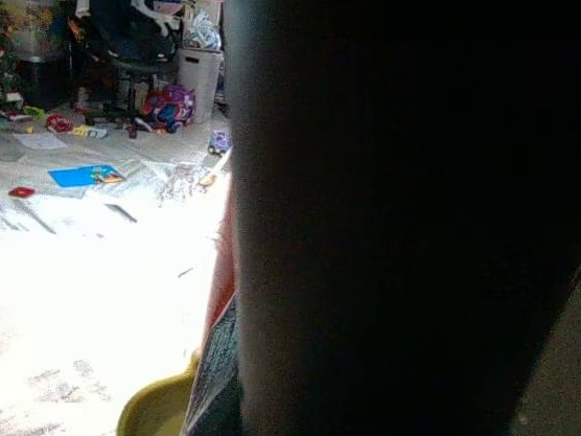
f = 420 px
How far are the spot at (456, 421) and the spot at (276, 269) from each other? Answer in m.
0.035 metres

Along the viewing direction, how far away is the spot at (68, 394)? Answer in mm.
907 millimetres

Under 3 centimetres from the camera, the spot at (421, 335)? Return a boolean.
false

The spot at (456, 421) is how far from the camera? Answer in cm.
6.4 centimetres

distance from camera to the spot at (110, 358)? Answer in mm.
1006 millimetres

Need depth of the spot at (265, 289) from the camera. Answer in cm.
6.7 centimetres

